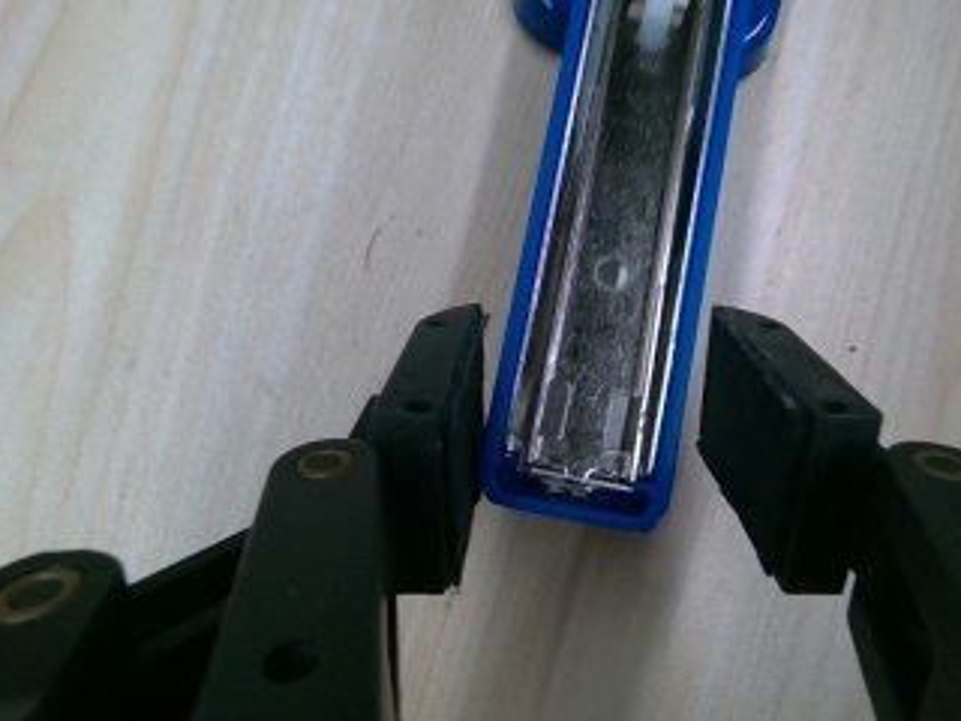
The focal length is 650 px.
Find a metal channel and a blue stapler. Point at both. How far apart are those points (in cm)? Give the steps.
Metal channel: pixel (587, 413), depth ≈ 9.2 cm
Blue stapler: pixel (656, 52), depth ≈ 9.7 cm
Gap across the image ≈ 5.5 cm
Depth gap = 9.7 − 9.2 = 0.5 cm
Total distance = √(gap across the image² + depth gap²) = √(5.5² + 0.5²) = 5.5 cm
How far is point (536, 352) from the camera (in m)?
0.09
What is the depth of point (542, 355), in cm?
9.3
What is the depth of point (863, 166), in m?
0.13
